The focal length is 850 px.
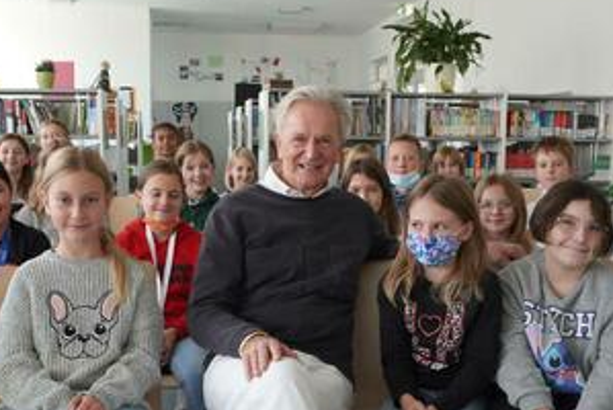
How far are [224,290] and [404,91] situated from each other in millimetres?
4663

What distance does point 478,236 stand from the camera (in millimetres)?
2125

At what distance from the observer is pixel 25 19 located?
13.3 metres

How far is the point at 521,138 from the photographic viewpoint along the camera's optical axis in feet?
21.7

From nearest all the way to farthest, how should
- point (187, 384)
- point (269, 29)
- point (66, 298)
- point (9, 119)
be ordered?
point (66, 298), point (187, 384), point (9, 119), point (269, 29)

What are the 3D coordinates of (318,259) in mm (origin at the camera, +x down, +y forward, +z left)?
(138, 2133, -30)

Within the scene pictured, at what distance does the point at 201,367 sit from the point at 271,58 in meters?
14.5

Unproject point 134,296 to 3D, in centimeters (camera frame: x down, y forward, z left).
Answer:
(22, 206, 42)

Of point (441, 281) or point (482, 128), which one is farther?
point (482, 128)

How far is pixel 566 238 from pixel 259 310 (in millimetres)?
773

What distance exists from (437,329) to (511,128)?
15.7ft

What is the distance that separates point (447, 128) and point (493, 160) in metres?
0.46

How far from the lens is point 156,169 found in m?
2.96

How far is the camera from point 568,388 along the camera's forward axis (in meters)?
2.00

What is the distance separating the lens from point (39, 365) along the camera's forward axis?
76.7 inches

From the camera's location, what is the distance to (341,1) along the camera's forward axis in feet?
41.3

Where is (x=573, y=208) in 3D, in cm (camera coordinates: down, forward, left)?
(1, 206, -64)

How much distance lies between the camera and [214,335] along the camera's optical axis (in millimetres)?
2004

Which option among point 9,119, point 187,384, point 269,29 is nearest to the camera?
point 187,384

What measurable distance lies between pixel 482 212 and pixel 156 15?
12.2 meters

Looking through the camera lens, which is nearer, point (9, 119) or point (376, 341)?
point (376, 341)

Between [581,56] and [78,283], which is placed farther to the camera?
[581,56]

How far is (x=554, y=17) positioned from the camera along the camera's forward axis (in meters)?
7.89
